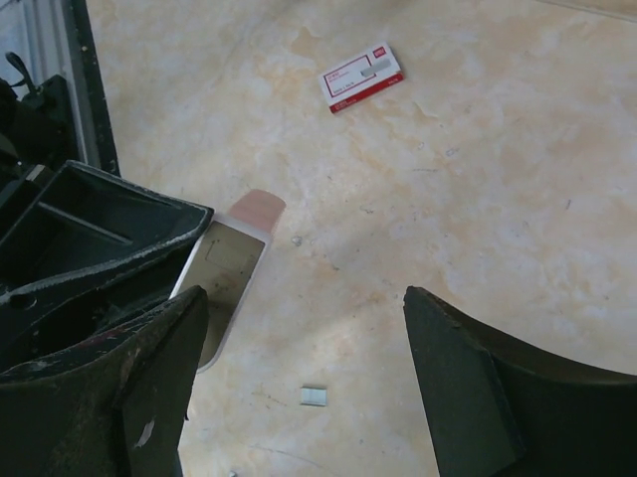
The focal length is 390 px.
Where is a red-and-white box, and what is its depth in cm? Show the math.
Location: (370, 72)
Endpoints: (324, 94), (395, 60)
Size in the image = √((395 − 324)² + (94 − 60)²) = 79 px
Real size ≈ 6.7 cm
Distance from the camera = focal length × real size ÷ size in the image = 390 × 6.7 ÷ 79 = 33.1 cm
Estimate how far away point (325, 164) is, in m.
0.345
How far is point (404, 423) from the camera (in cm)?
27.5
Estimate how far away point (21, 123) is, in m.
0.410
